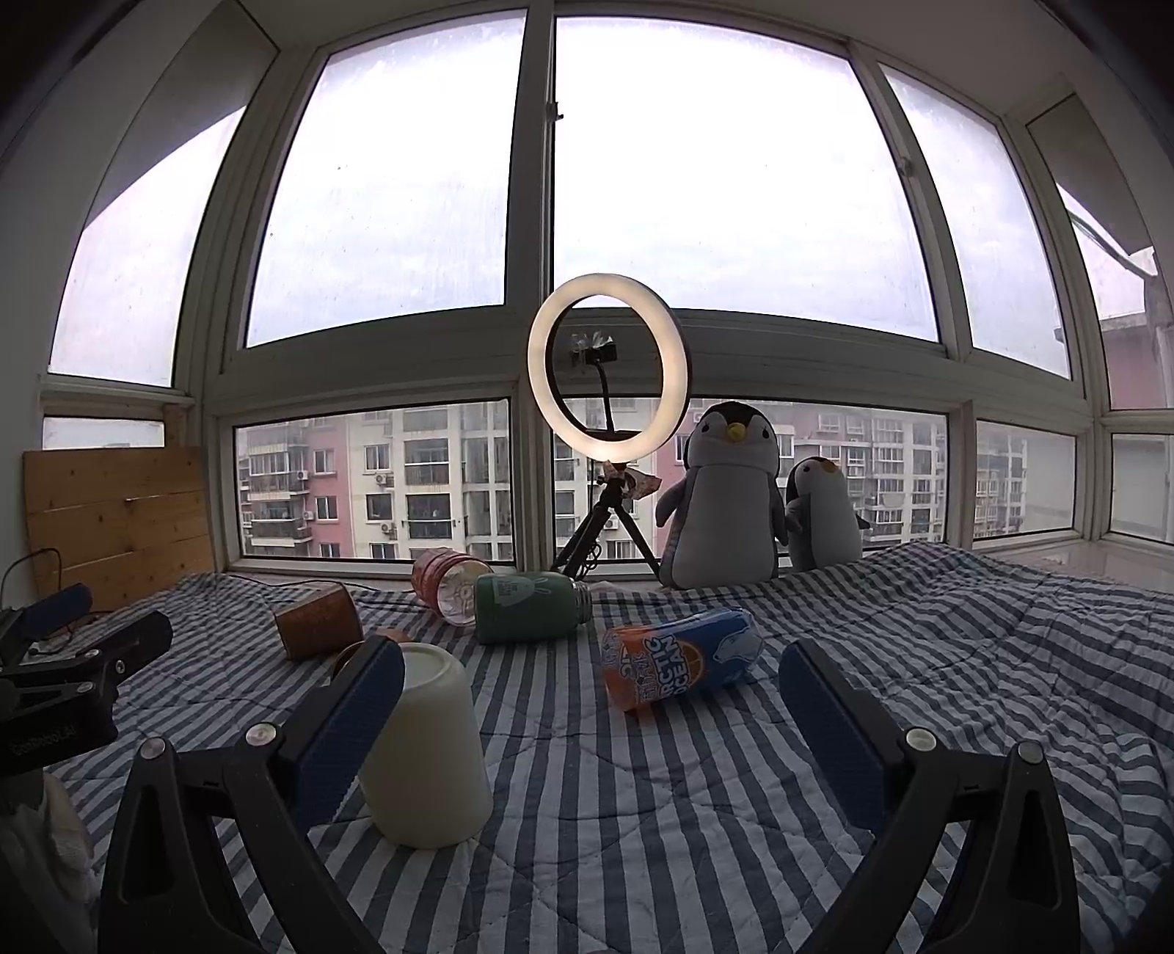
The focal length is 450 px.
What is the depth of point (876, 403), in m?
0.734
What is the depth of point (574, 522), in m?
0.788
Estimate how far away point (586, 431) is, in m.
0.647
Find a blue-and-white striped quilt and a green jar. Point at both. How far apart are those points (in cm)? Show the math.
Blue-and-white striped quilt: pixel (682, 826), depth ~ 19.7 cm
Green jar: pixel (519, 607), depth ~ 45.8 cm
Gap in the image plane ~ 14.0 cm
Depth gap = 45.8 - 19.7 = 26.1 cm
Total distance = sqrt(gap in the image plane**2 + depth gap**2) = sqrt(14.0**2 + 26.1**2) = 29.6 cm
